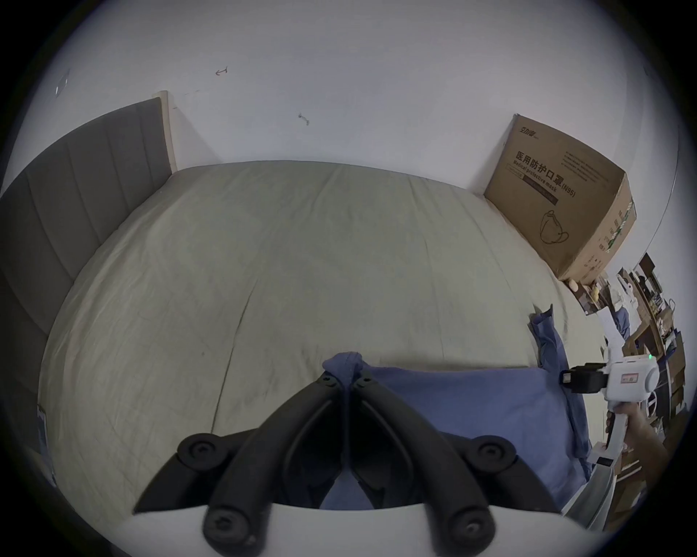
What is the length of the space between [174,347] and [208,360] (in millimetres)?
58

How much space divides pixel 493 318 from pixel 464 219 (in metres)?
0.373

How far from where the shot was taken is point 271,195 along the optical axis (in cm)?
47.1

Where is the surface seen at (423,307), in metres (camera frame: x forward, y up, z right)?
(0.304, -0.044, 0.115)

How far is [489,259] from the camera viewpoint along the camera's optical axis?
43.7 cm

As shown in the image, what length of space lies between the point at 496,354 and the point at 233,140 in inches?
40.35

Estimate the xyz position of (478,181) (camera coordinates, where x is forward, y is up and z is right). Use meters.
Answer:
(0.838, 0.495, 0.655)

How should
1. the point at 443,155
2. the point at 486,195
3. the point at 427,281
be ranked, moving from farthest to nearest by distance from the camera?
the point at 486,195
the point at 443,155
the point at 427,281

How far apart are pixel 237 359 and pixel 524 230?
1015 mm

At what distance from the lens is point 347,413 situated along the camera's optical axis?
0.087 meters

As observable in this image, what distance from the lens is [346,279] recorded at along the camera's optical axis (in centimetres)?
31.8

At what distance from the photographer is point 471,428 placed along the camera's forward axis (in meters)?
0.176

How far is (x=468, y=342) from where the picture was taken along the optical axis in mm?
271

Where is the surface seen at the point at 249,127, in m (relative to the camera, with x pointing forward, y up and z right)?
(0.586, 0.582, -0.380)

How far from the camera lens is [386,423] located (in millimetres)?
62

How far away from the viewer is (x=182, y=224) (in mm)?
354

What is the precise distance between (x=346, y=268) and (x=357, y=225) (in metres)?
0.137

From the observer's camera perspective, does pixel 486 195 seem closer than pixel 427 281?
No

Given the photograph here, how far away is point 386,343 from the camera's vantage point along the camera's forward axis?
0.256m

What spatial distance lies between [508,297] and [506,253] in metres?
0.207

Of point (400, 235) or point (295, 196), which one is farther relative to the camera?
point (295, 196)

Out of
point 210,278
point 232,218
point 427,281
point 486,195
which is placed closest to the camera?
point 210,278
